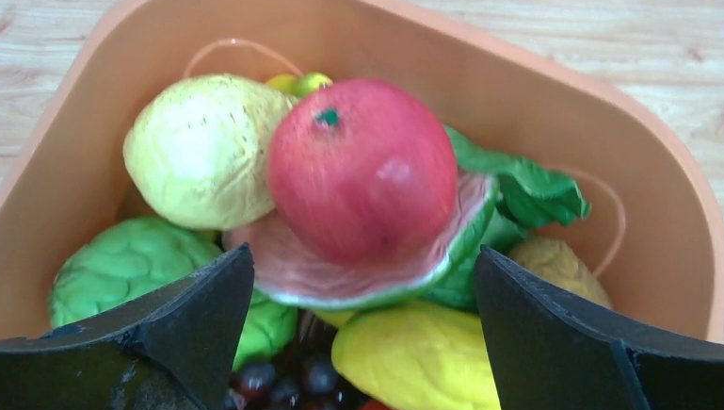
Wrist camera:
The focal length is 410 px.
Check whether the spot at (486, 7) lies at a greater depth than the spot at (105, 176).
Yep.

Tell me the distance from the viewpoint to the spot at (179, 372). Answer in a sentence.
The range from the camera to the spot at (179, 372) is 8.9 cm.

What's the distance between the spot at (486, 7) and the spot at (605, 139)? Answer in a sentence.
The segment joining the spot at (486, 7) and the spot at (605, 139) has a length of 24.2 cm.

So is the spot at (9, 123) further from the camera than 10 cm, would you say?
Yep.

Given 20 cm, is the spot at (519, 409) nearer the camera than that?
Yep.

How far does the spot at (605, 139) lie from the point of view of this shot? Answer in a sentence.
The range from the camera to the spot at (605, 139) is 18.5 cm.

Report the depth value at the spot at (462, 405). Answer in a sentence.
The picture puts the spot at (462, 405) at a depth of 17.2 cm.

